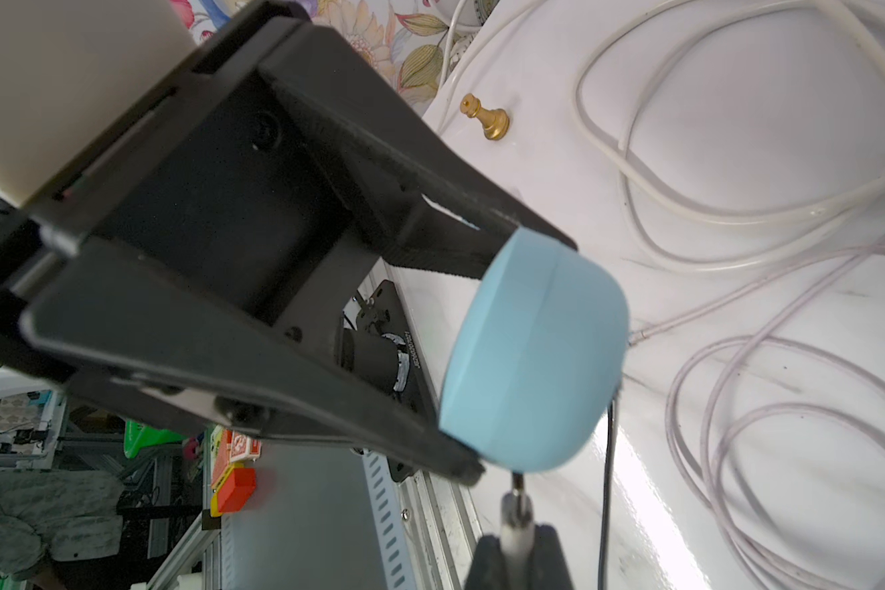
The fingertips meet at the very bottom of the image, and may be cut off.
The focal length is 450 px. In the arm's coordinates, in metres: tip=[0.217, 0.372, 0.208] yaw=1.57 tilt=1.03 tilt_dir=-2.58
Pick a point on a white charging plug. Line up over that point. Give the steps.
White charging plug: pixel (517, 510)
Where the gripper would land: (738, 525)
Offset right in the picture ≈ 0.011 m (measured in the arm's xy plane; from this camera angle, the point appears left of the landing spot)
Offset up in the picture ≈ 0.011 m
Picture right, in the arm's axes = (cos(yaw), sin(yaw)) = (cos(1.57), sin(1.57)) = (0.001, 1.000)
Picture up, in the arm's axes = (-sin(yaw), cos(yaw)) = (-1.000, 0.001)
Move = offset right × picture right + offset up × picture up = 0.011 × (0.001, 1.000) + 0.011 × (-1.000, 0.001) = (-0.011, 0.011) m
Goal = tip + move = (0.217, 0.372) + (-0.011, 0.011) = (0.206, 0.383) m
Length of the move = √((-0.011)² + 0.011²) = 0.016 m
Already lined up (within 0.02 m)? 0.016 < 0.02, so yes
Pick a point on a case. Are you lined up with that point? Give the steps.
Case: pixel (535, 353)
Where the gripper would land: (738, 525)
Offset right in the picture ≈ 0.028 m (measured in the arm's xy plane; from this camera angle, the point appears left of the landing spot)
Offset up in the picture ≈ 0.034 m
Picture right, in the arm's axes = (cos(yaw), sin(yaw)) = (cos(1.57), sin(1.57)) = (0.001, 1.000)
Picture up, in the arm's axes = (-sin(yaw), cos(yaw)) = (-1.000, 0.001)
Move = offset right × picture right + offset up × picture up = 0.028 × (0.001, 1.000) + 0.034 × (-1.000, 0.001) = (-0.034, 0.028) m
Goal = tip + move = (0.217, 0.372) + (-0.034, 0.028) = (0.183, 0.400) m
Length of the move = √((-0.034)² + 0.028²) = 0.044 m
Lined up (within 0.02 m)? 0.044 ≥ 0.02, so no
